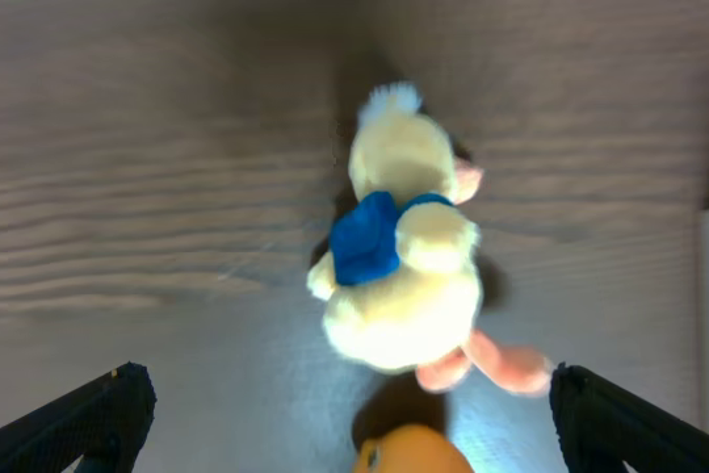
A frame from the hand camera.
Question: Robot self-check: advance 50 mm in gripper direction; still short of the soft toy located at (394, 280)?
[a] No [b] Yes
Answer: b

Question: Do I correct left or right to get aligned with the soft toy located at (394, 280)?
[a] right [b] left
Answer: a

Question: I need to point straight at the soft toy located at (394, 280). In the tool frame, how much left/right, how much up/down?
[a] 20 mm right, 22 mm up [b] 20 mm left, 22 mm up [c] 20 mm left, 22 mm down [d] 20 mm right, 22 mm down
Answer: d

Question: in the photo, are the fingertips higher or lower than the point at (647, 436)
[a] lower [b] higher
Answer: b

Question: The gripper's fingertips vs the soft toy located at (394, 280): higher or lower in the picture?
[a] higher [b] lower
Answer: b

